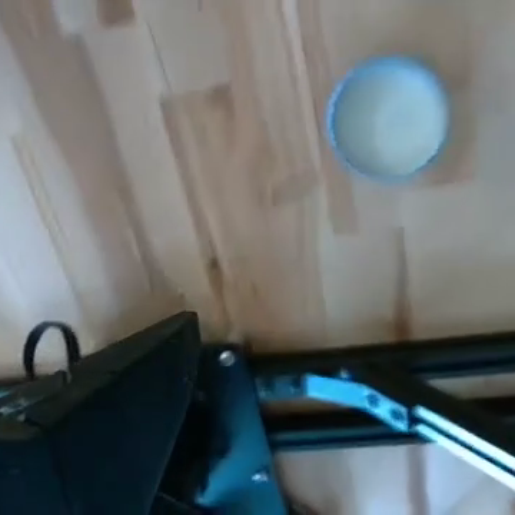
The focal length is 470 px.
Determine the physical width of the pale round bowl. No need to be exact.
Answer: 6 centimeters
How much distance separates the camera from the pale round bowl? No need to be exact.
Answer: 24 centimeters
